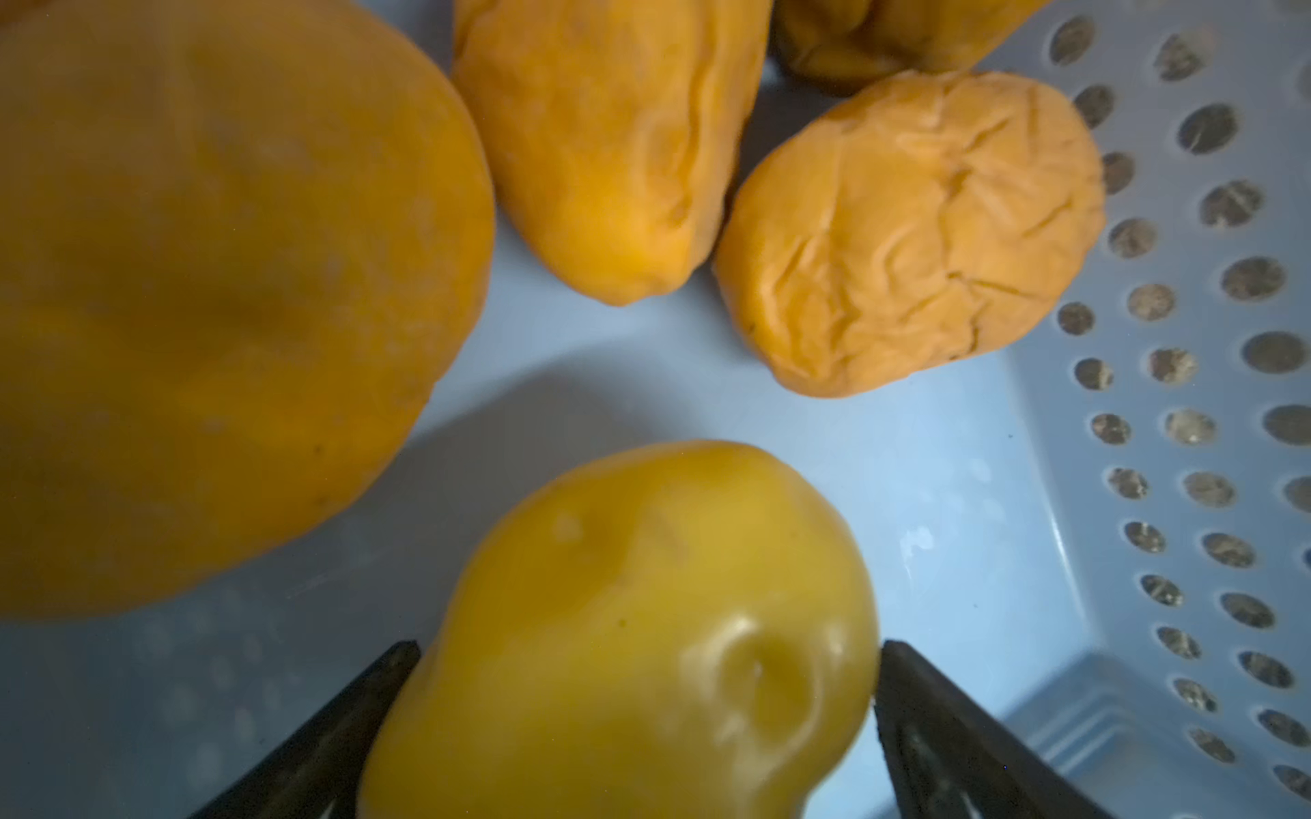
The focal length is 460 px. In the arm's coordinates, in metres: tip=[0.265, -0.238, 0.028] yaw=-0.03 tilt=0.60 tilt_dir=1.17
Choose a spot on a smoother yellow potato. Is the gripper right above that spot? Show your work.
Smoother yellow potato: pixel (640, 602)
Going straight down, the gripper lands at: (650, 667)
Error right in the image ≈ -0.011 m
Error up in the image ≈ 0.023 m
Image right, in the arm's axes = (cos(yaw), sin(yaw)) = (cos(-0.03), sin(-0.03)) = (1.000, -0.030)
Image up, in the arm's axes = (-sin(yaw), cos(yaw)) = (0.030, 1.000)
Move = error right × image right + error up × image up = -0.011 × (1.000, -0.030) + 0.023 × (0.030, 1.000) = (-0.010, 0.023) m
Goal = tip + move = (0.265, -0.238) + (-0.010, 0.023) = (0.255, -0.215) m
Length of the move = √((-0.010)² + 0.023²) = 0.025 m
Lined up (within 0.02 m)? 0.025 ≥ 0.02, so no
